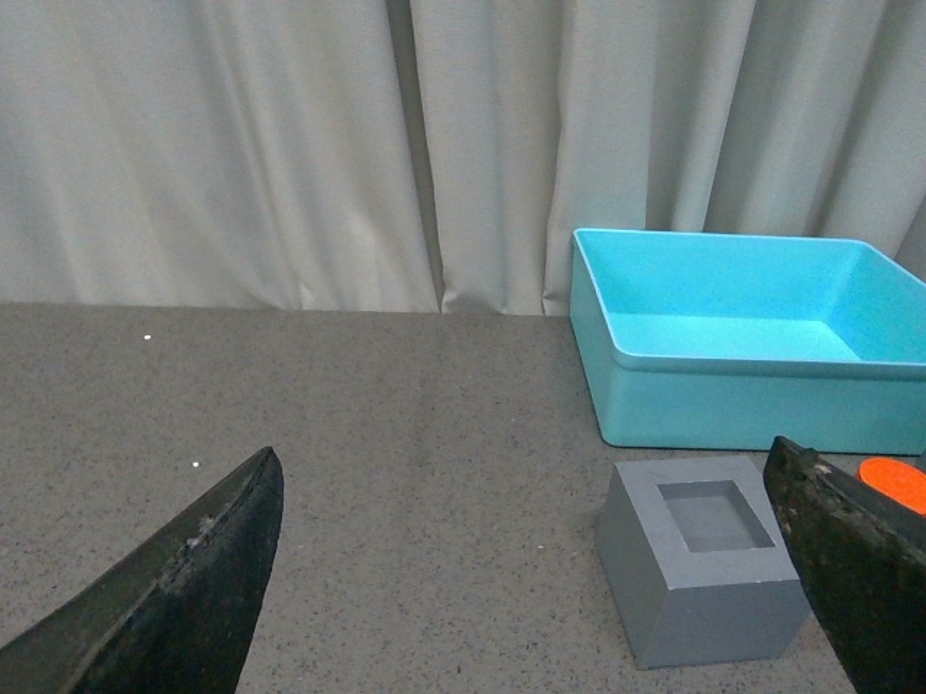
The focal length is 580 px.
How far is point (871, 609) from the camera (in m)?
0.077
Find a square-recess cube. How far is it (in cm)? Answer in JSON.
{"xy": [702, 580], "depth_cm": 29.3}
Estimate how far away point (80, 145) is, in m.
0.568
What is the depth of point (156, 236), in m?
0.616
